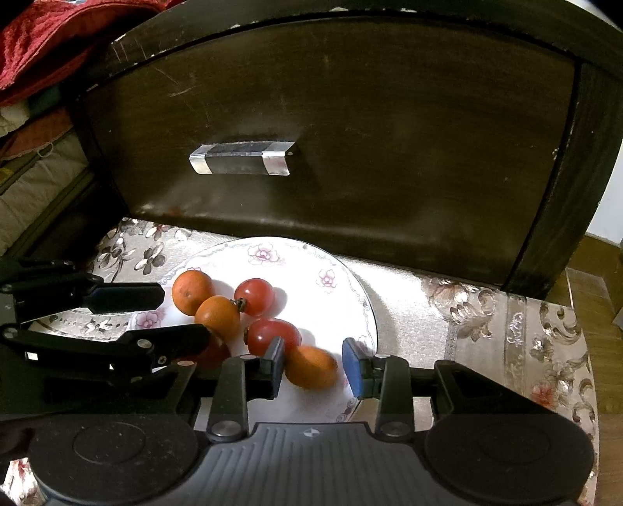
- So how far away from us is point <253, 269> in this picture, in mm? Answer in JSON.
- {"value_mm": 234}
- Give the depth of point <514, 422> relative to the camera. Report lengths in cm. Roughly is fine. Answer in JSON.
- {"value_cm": 5}
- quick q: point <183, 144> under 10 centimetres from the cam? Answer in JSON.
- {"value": false}
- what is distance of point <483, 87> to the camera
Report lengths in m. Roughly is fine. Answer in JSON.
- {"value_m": 0.12}
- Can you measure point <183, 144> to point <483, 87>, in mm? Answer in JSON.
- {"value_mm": 237}
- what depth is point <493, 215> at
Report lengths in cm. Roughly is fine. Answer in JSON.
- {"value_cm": 17}
